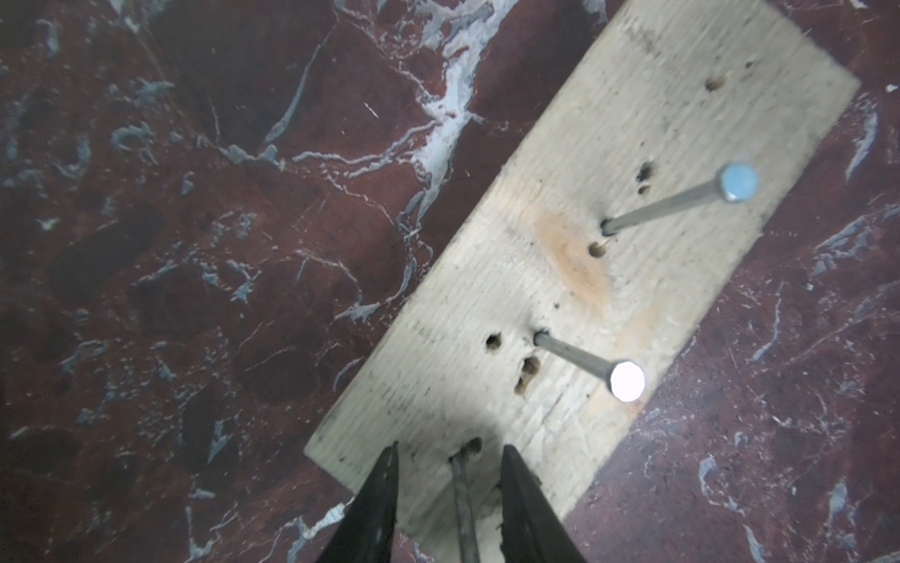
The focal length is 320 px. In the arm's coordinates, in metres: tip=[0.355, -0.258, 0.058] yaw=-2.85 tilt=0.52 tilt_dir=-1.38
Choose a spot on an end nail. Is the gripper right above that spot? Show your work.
End nail: at (463, 491)
Spot straight below the gripper: (448, 454)
Error right in the picture ~ 0.004 m
Error up in the picture ~ -0.004 m
Picture right, in the arm's axes = (cos(yaw), sin(yaw)) = (cos(-2.85), sin(-2.85)) = (-0.958, -0.287)
Picture up, in the arm's axes = (-sin(yaw), cos(yaw)) = (0.287, -0.958)
Move = error right * picture right + error up * picture up = 0.004 * (-0.958, -0.287) + (-0.004) * (0.287, -0.958) = (-0.005, 0.003) m
Goal = tip + move = (0.355, -0.258) + (-0.005, 0.003) = (0.350, -0.255) m
Length of the move = sqrt((-0.005)**2 + 0.003**2) = 0.006 m
Lined up (within 0.02 m)? 0.006 < 0.02, so yes
